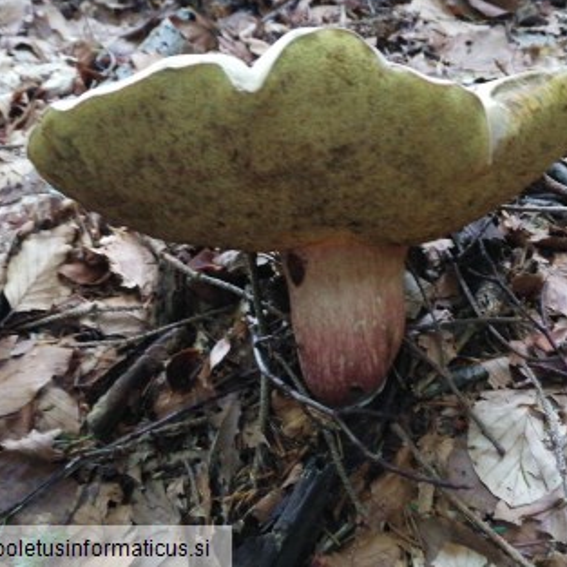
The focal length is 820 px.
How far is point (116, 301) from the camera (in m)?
0.448
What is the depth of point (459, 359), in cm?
38.9
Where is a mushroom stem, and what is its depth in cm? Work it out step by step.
Position in the image: (346, 316)
Endpoints: (345, 404), (346, 241)
Apparent size = sqrt((346 - 345)^2 + (404 - 241)^2) = 163 px
Physical size: about 6.9 cm
Depth = focal length * physical size / apparent size = 820 * 6.9 / 163 = 34.7 cm
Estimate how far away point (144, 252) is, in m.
0.472
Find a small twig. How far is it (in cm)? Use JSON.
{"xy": [553, 433], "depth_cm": 33.8}
